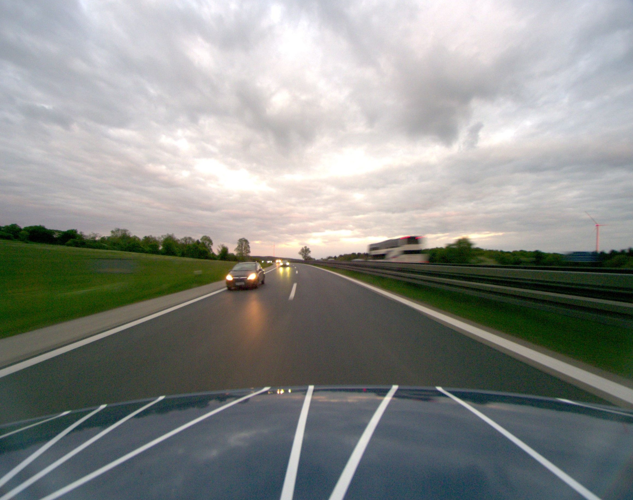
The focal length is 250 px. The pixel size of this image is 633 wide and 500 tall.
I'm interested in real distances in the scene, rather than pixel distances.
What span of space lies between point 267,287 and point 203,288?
4.31 meters

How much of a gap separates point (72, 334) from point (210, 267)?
41.0m

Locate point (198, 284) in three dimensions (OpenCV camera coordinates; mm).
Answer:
(-7824, 2314, 16169)

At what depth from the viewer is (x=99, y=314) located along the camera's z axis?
800 cm

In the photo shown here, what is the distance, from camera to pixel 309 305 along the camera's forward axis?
8.77m

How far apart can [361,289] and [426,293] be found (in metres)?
3.54

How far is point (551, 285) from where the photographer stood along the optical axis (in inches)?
178

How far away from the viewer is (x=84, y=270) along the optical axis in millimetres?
23105

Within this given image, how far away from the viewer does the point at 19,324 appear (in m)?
6.67

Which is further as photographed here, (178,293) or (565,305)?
(178,293)

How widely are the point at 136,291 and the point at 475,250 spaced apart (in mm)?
39733

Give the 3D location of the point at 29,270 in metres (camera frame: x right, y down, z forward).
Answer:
(-26.21, 1.89, 22.13)

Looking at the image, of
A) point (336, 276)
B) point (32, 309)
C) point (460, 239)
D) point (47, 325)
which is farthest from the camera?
point (460, 239)

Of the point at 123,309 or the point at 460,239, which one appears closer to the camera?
the point at 123,309

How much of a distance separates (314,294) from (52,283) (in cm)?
1872

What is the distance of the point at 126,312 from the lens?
828 centimetres

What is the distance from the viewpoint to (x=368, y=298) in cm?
974

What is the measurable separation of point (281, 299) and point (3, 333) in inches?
295

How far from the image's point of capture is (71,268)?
86.2 feet

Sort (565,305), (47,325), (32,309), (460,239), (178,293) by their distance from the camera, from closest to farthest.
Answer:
1. (47,325)
2. (32,309)
3. (565,305)
4. (178,293)
5. (460,239)

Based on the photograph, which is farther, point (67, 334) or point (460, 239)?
point (460, 239)

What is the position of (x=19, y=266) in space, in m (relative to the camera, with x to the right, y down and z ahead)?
(-29.12, 1.60, 23.79)

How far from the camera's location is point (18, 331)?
5863 millimetres
